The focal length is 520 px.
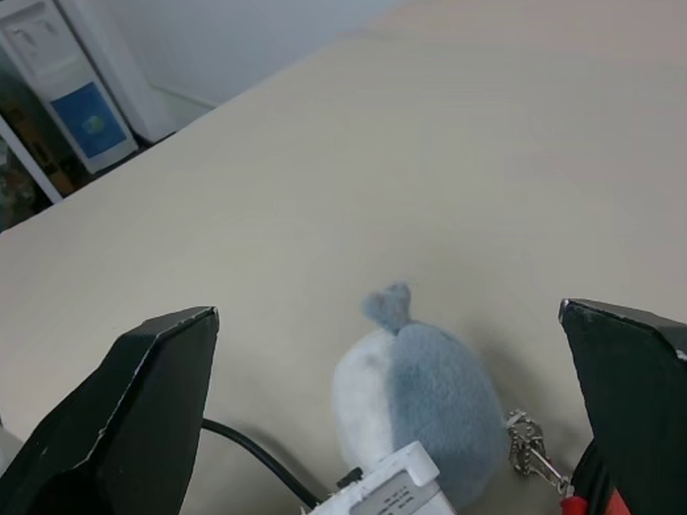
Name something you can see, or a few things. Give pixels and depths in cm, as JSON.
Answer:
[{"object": "grey-white plush toy", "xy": [420, 402], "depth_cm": 18.7}]

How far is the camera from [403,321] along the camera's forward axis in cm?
20.7

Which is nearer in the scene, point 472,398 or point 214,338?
point 214,338

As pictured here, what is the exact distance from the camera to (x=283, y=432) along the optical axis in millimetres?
272

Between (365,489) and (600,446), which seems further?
(365,489)

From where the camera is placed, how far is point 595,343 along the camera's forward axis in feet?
0.300

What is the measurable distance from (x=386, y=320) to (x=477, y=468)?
0.063 m

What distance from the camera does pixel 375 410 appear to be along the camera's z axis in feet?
0.631

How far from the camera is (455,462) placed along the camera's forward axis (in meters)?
0.181

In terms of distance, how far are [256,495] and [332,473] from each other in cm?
3.9

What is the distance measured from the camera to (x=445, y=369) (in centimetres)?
19.3

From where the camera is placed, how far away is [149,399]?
0.068 meters

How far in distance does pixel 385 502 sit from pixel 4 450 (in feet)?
0.431

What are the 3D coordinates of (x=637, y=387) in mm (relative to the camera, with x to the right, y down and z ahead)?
(44, 19, 78)

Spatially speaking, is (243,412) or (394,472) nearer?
(394,472)

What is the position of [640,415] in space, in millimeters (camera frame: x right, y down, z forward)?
(44, 23, 77)

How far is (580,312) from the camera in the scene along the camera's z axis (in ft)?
0.318

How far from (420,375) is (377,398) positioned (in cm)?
1.8
